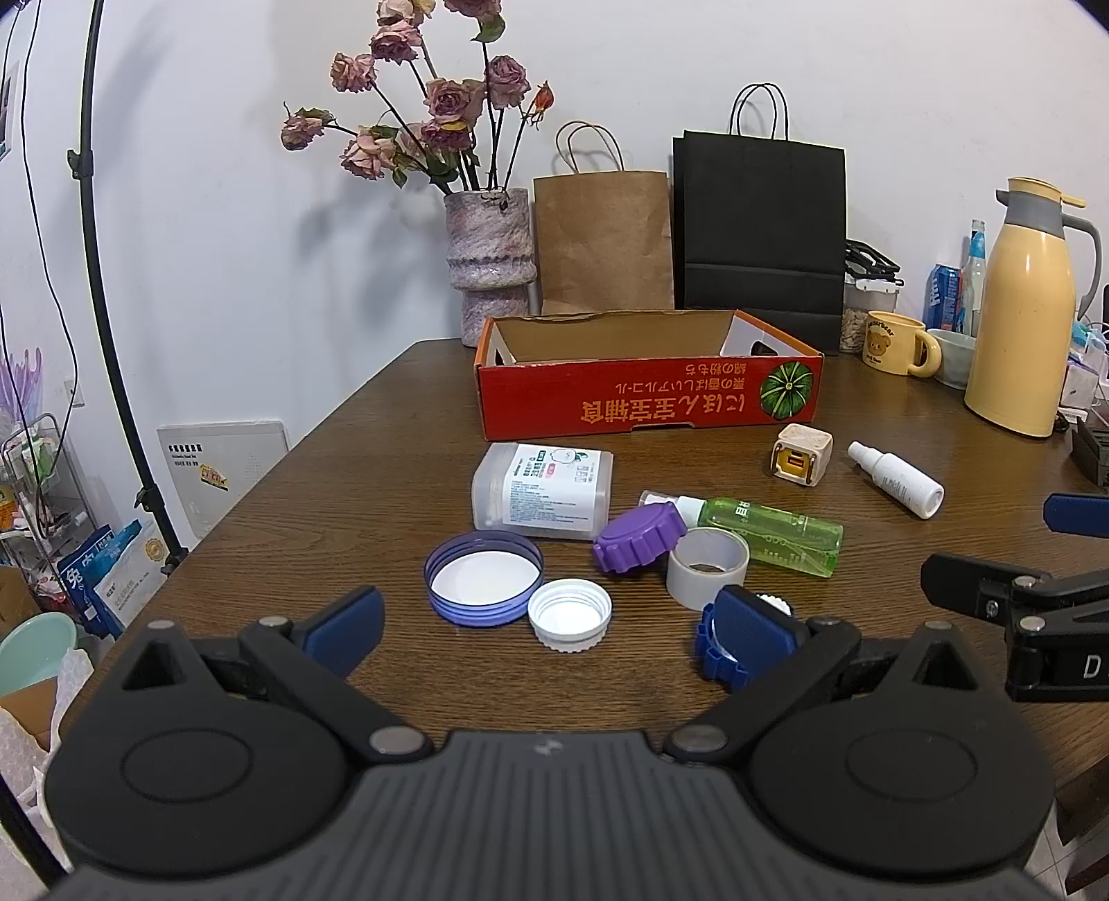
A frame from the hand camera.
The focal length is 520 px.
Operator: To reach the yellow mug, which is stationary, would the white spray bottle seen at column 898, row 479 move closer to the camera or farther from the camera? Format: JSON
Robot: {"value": "farther"}
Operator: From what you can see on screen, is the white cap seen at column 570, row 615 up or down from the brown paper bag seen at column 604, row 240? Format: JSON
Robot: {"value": "down"}
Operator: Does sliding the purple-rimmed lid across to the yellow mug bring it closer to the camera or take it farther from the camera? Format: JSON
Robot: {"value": "farther"}
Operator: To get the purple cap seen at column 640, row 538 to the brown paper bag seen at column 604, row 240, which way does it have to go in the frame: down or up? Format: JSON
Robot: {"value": "up"}
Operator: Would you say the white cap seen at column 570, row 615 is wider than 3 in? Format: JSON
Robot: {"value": false}
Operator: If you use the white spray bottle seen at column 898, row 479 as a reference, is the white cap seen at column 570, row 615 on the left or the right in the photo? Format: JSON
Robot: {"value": "left"}
